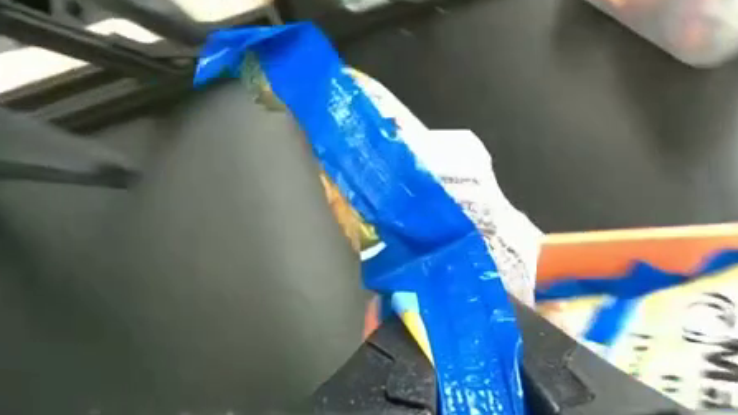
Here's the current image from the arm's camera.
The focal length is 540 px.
the blue-and-yellow noodle packet at pixel (383, 202) depth (from camera) (inches) = 3.4
point (185, 68) depth (from camera) (inches) = 19.8
point (324, 329) depth (from camera) (inches) = 12.1
point (260, 273) depth (from camera) (inches) = 13.6
